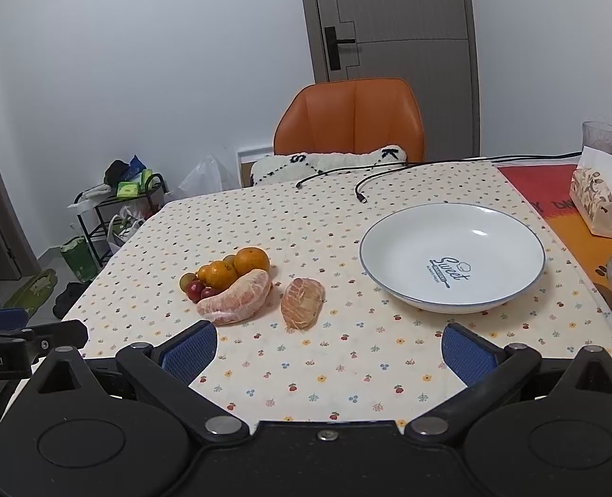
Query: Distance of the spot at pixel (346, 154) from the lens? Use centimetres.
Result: Maybe 98.1 centimeters.
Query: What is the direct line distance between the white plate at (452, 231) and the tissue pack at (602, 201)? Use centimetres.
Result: Best guess: 22.7 centimeters.
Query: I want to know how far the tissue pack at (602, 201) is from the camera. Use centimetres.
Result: The tissue pack at (602, 201) sits about 34.5 centimeters away.
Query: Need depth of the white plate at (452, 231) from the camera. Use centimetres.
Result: 41.8 centimeters.
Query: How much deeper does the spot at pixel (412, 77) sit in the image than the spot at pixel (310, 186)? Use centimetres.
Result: That's about 94.2 centimeters.
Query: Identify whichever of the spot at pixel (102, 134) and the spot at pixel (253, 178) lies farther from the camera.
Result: My answer is the spot at pixel (102, 134).
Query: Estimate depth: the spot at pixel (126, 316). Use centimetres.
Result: 40.6 centimeters or so.
